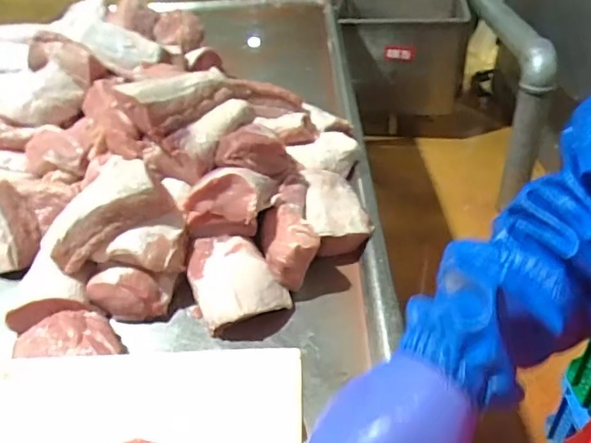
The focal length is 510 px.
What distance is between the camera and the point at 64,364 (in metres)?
0.482

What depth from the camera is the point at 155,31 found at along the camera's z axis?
1269mm

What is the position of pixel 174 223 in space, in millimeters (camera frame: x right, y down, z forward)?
(-177, 3, 742)

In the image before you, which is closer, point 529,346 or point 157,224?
point 529,346

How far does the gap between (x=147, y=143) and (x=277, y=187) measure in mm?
223

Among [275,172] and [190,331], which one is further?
[275,172]

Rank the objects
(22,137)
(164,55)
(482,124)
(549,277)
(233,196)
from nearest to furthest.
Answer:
(549,277) < (233,196) < (22,137) < (164,55) < (482,124)

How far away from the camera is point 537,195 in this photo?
35.3 cm

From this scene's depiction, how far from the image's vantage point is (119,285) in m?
0.690

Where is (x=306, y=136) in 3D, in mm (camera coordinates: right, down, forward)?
(20, -162, 973)

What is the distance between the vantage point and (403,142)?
265.7cm

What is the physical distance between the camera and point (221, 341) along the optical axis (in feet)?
2.216

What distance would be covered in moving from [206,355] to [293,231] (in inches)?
10.89

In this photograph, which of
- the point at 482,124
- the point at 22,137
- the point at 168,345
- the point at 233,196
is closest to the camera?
the point at 168,345

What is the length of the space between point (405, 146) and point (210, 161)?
1979 mm

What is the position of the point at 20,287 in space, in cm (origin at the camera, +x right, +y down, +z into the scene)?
(-39.5, 9.5, 72.9)

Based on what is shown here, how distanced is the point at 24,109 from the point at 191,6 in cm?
163.4

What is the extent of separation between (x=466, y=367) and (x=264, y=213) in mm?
522

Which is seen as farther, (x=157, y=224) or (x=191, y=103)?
(x=191, y=103)

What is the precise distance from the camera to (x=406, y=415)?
0.274 meters

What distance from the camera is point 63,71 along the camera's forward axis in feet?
3.434

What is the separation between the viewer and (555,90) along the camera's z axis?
5.853ft

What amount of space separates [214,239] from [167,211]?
7.9cm
